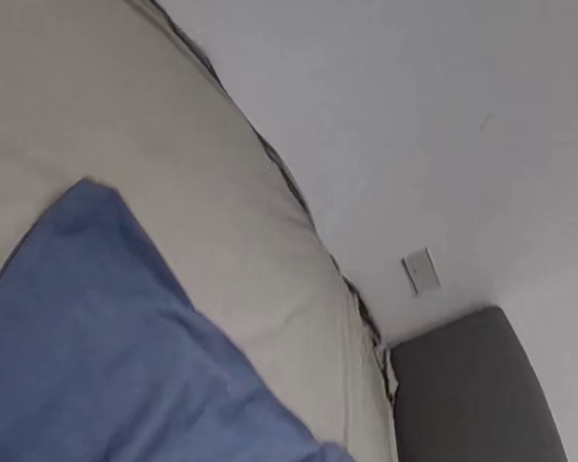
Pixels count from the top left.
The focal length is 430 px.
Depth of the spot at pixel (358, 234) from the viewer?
143 cm.

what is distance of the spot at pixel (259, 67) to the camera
117 cm.

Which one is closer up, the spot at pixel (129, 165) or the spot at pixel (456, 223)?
The spot at pixel (129, 165).

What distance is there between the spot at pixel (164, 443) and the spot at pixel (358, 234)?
120 cm.

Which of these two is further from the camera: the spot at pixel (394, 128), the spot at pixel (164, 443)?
The spot at pixel (394, 128).

